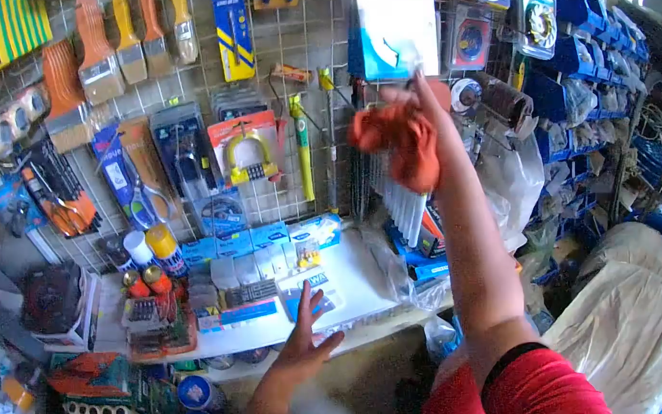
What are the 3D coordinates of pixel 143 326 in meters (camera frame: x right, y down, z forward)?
(-0.454, 0.299, 0.577)

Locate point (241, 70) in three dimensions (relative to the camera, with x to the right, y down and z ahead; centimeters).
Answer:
(-14.9, -23.3, 45.1)

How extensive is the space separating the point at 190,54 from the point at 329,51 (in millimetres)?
285

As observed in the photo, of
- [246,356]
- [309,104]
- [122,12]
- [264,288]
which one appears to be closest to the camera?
[122,12]

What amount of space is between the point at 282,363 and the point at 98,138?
572mm

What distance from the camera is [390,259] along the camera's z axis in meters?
0.768

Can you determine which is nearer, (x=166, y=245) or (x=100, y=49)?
(x=100, y=49)

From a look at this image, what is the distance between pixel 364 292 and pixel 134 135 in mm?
643

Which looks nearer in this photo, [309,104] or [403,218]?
[309,104]

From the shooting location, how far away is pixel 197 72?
1.617 feet

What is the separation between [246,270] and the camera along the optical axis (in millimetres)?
712

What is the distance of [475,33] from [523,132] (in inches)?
10.75

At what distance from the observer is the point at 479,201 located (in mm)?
349

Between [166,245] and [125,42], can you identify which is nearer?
[125,42]

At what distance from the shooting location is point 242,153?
479 mm

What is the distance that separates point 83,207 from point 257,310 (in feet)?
1.570

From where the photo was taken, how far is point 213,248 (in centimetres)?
70.7

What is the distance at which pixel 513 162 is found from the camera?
69.4 centimetres

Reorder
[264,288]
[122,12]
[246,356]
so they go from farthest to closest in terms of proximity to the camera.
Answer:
[246,356], [264,288], [122,12]

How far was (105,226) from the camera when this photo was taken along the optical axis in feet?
2.049

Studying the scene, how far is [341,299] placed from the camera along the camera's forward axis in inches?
28.58

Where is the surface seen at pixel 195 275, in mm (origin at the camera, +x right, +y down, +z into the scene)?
(-343, 178, 685)

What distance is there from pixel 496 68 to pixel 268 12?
0.643 metres
